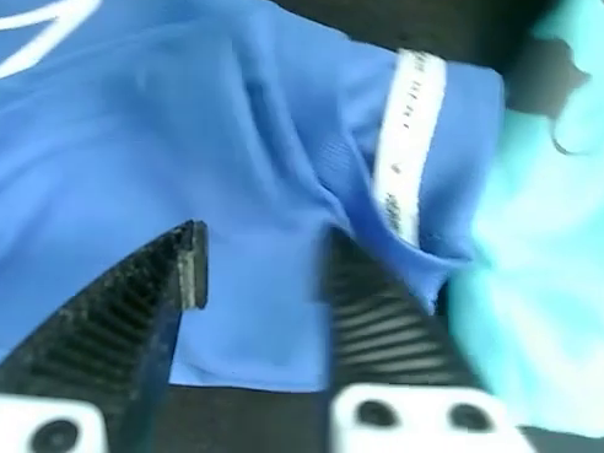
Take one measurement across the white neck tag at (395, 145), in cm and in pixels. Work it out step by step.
True size ~ 1.4 cm
Endpoints: (377, 143), (428, 151)
Apparent size = sqrt((428 - 377)**2 + (151 - 143)**2) = 52 px
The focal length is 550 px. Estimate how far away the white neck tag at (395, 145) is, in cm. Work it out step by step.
Distance = focal length * true size / apparent size = 550 * 1.4 / 52 = 14.8 cm
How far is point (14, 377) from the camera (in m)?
0.082
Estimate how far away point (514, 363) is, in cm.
16.0
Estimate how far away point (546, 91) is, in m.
0.155
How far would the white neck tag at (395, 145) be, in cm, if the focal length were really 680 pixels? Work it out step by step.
Distance = focal length * true size / apparent size = 680 * 1.4 / 52 = 18.3 cm
